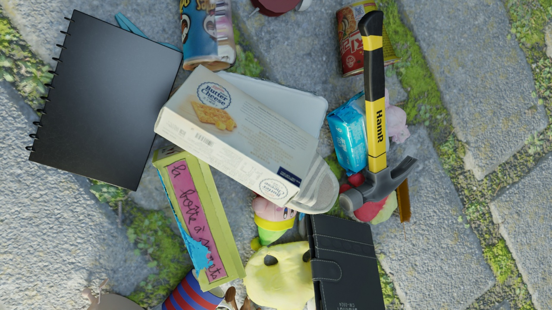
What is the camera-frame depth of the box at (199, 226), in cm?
62.8
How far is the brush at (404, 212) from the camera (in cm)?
78.6
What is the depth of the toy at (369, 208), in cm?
75.6
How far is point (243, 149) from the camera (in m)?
0.526
